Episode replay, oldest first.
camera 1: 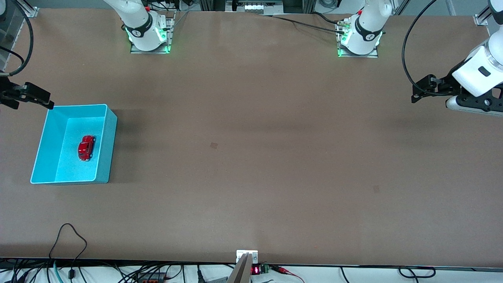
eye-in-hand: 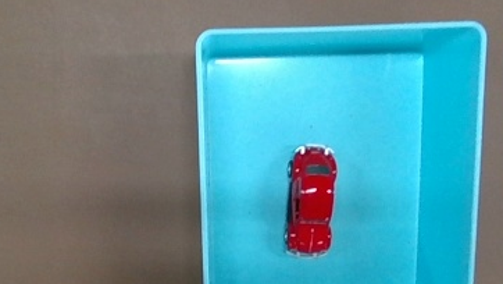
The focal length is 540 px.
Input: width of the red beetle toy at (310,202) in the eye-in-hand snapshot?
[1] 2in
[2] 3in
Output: 1
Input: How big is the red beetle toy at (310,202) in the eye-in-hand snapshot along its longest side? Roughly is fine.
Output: 4in.
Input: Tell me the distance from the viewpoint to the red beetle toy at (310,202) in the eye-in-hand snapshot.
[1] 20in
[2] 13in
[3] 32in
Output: 1
